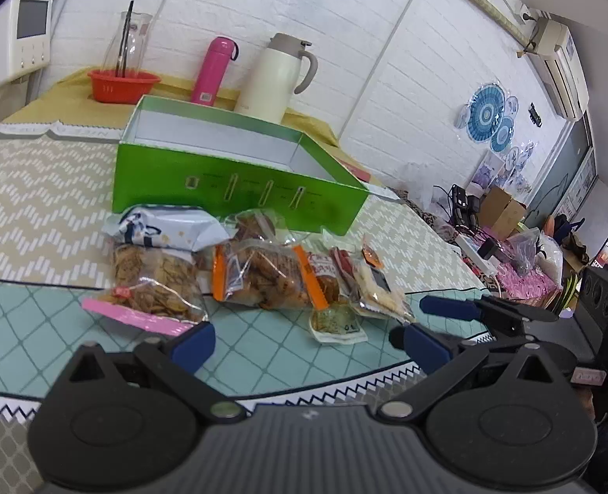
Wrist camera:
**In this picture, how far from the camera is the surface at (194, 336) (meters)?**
0.109 metres.

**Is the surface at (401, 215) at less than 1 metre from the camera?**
Yes.

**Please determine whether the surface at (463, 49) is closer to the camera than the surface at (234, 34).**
No.

